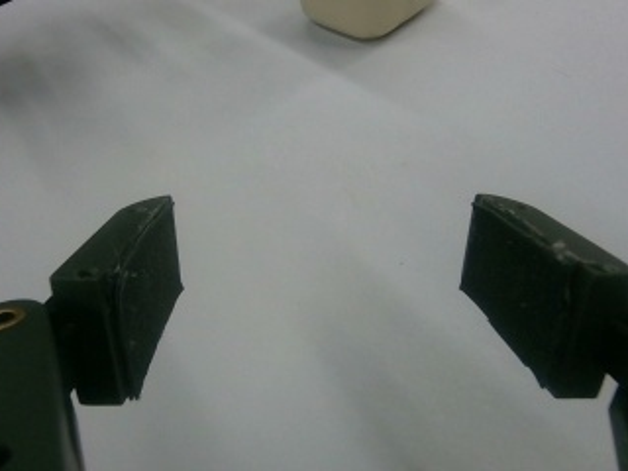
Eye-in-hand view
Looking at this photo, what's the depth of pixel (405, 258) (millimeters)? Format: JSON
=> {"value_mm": 189}
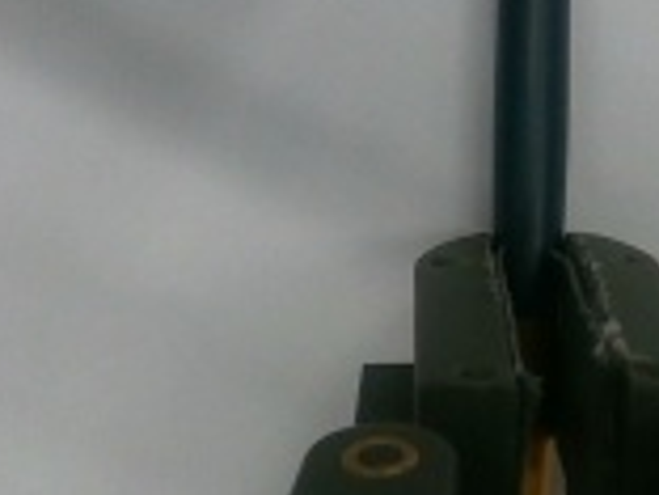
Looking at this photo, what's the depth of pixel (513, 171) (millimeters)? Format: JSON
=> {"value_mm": 98}
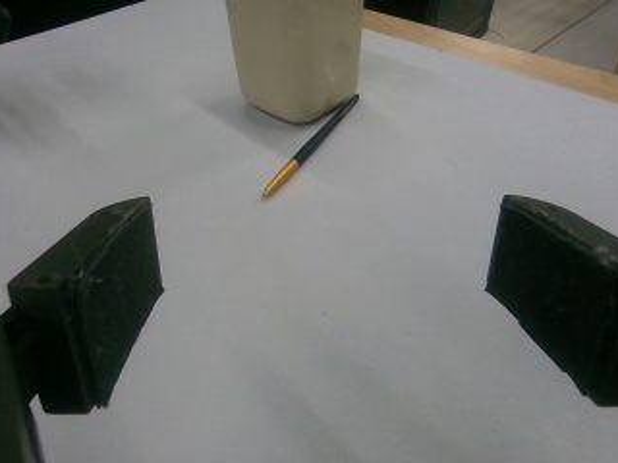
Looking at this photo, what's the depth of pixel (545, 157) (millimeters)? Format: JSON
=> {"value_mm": 298}
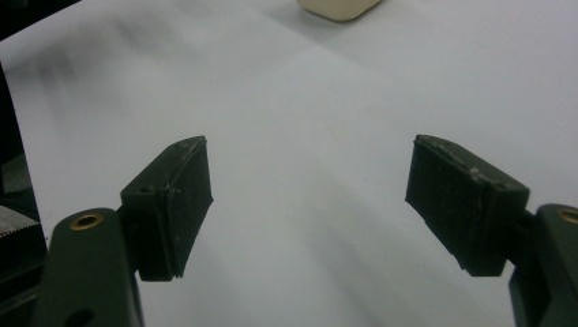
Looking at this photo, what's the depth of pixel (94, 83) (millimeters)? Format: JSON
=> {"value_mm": 316}
